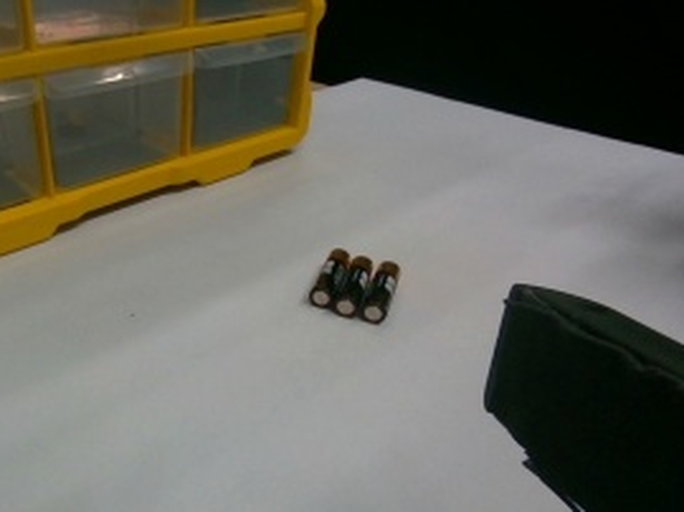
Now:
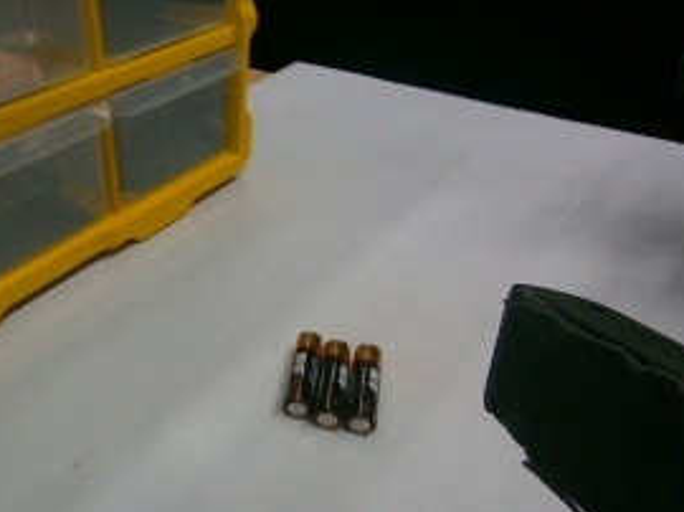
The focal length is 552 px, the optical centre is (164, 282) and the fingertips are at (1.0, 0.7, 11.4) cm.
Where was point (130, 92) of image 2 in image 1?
[212, 49]
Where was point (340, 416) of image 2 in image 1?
[357, 306]
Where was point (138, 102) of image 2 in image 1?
[217, 58]
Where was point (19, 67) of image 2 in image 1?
[123, 24]
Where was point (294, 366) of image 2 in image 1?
[323, 268]
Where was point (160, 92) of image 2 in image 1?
[237, 54]
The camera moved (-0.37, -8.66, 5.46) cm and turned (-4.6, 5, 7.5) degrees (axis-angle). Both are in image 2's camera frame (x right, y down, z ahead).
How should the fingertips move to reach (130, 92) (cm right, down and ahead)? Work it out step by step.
Match in image 1: (212, 49)
Lens distortion: small
Without the rotation = (212, 49) rotated by (4.6, -5, -7.5) degrees = (130, -6)
Parallax in y = -6 − 92 = -98 px
Pixels from centre = -6 − 282 = -288 px
Depth = (focal length × move down − pixels from centre × move ahead) ÷ parallax = (552 × (-8.66) − (-288) × 5.46) ÷ (-98) = (-4780.32 − (-1572.48)) ÷ (-98) = -3207.84 ÷ (-98) = 32.7 cm
Right of the camera = (x − centre x) × depth ÷ focal length = (130 − 164) × 32.7 ÷ 552 = -2.0 cm
Down from the camera = (y − centre y) × depth ÷ focal length = (92 − 282) × 32.7 ÷ 552 = -11.3 cm
Offset = (right, down, depth) − fingertips = (-2.0, -11.3, 32.7) − (1.0, 0.7, 11.4) = (-3.0, -12.0, 21.3) cm
Is that point where the fingertips would close? no
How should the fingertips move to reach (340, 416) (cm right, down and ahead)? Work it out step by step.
Match in image 1: (357, 306)
Lens distortion: small
Without the rotation = (357, 306) rotated by (4.6, -5, -7.5) degrees = (303, 240)
Parallax in y = 240 − 416 = -176 px
Pixels from centre = 240 − 282 = -42 px
Depth = (focal length × move down − pixels from centre × move ahead) ÷ parallax = (552 × (-8.66) − (-42) × 5.46) ÷ (-176) = (-4780.32 − (-229.32)) ÷ (-176) = -4551 ÷ (-176) = 25.9 cm
Right of the camera = (x − centre x) × depth ÷ focal length = (340 − 164) × 25.9 ÷ 552 = 8.3 cm
Down from the camera = (y − centre y) × depth ÷ focal length = (416 − 282) × 25.9 ÷ 552 = 6.3 cm
Offset = (right, down, depth) − fingertips = (8.3, 6.3, 25.9) − (1.0, 0.7, 11.4) = (7.3, 5.6, 14.5) cm
Is that point where the fingertips would close? no
